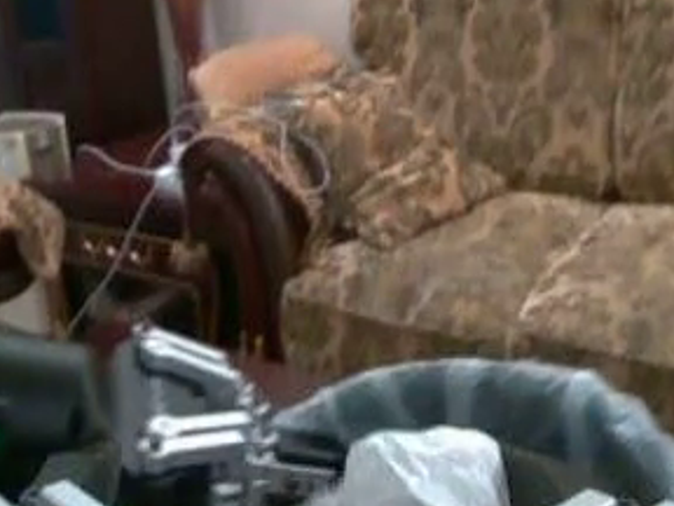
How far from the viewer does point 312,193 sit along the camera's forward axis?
178.3 cm

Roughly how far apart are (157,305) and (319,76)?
681 mm

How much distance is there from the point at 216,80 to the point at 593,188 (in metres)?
1.126

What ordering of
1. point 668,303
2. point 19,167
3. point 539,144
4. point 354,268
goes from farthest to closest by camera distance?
1. point 19,167
2. point 539,144
3. point 354,268
4. point 668,303

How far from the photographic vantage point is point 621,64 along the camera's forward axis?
181.4cm

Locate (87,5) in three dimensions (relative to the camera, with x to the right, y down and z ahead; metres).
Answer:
(-0.974, -0.723, 2.856)

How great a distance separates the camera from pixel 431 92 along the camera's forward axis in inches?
81.47

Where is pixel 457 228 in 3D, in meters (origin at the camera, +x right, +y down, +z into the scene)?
(0.267, -0.044, 1.759)

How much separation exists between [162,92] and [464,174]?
5.646ft

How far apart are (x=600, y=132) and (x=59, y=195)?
1.629 m

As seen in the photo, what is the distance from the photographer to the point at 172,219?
207.9 centimetres

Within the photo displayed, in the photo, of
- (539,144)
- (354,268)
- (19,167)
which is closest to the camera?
(354,268)

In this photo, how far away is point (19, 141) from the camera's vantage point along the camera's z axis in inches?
101.15

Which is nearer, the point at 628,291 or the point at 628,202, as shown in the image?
the point at 628,291

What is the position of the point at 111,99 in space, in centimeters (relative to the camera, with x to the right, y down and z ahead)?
(-92.0, -46.8, 299.9)

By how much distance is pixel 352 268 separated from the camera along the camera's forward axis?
166.8 cm

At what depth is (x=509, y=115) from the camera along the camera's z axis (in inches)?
77.15

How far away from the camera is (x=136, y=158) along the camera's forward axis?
2560 millimetres

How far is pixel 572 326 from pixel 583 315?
0.034 meters

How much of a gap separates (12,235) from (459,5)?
1201 mm

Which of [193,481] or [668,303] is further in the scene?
[668,303]

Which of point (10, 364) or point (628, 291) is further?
point (628, 291)

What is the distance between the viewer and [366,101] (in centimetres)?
191.1
